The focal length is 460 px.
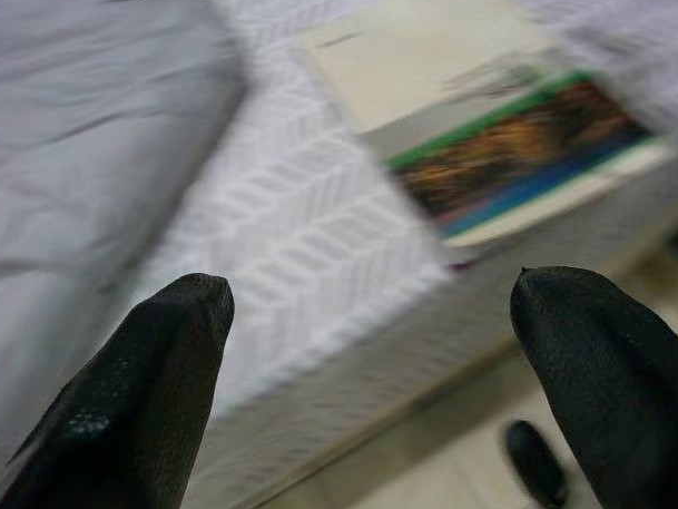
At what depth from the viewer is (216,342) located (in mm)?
94

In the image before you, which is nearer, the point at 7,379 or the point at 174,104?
the point at 7,379

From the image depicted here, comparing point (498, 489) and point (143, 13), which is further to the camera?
point (498, 489)

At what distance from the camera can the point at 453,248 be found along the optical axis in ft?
1.033

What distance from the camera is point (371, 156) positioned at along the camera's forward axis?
1.135 ft

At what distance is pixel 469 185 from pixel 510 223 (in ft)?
0.132

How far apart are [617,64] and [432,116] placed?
159 mm

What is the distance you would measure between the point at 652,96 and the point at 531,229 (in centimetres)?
15.5

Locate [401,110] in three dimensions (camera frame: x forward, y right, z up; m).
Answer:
(0.361, 0.050, 0.116)

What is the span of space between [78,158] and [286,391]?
0.210 meters

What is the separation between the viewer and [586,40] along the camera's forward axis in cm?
37.3

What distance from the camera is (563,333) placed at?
7.9cm

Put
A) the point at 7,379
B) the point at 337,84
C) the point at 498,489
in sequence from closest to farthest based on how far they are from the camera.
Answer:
the point at 7,379
the point at 337,84
the point at 498,489

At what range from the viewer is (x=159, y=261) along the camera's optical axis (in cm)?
32.5

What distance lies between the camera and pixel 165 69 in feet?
1.134

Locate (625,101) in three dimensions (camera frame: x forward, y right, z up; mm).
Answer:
(341, 222, 118)

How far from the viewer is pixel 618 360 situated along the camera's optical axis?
0.066 metres

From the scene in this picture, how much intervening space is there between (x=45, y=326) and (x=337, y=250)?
18.7cm

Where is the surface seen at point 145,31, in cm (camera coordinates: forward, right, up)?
(42.6, -18.5, 21.2)

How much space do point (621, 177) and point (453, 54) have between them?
16.9 cm

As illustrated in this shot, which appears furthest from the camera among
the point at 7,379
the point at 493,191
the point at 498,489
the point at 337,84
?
the point at 498,489

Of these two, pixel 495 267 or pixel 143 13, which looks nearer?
pixel 495 267

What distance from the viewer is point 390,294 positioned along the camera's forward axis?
309mm
